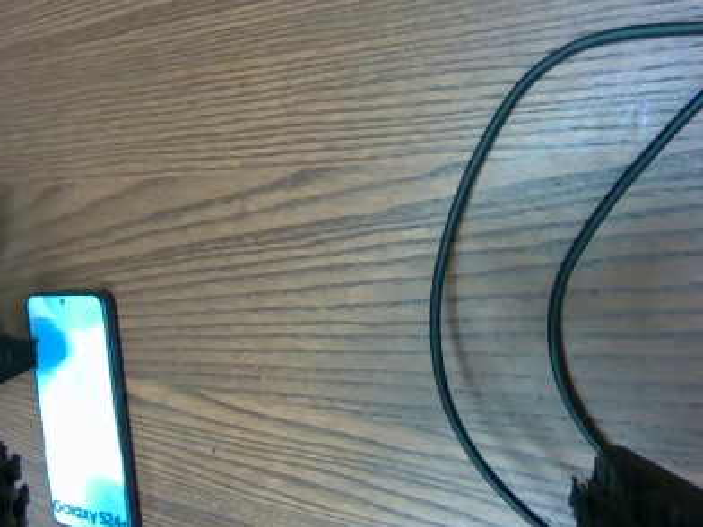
What forward advance puts the fingertips level with the phone at column 74, row 328? A rough figure will do. Say it as you would aloud.
Twenty-three centimetres.
What left-right shift would put the TCP in line with the phone at column 74, row 328? A rough figure will do. Say it as you would aloud.
Fifteen centimetres to the left.
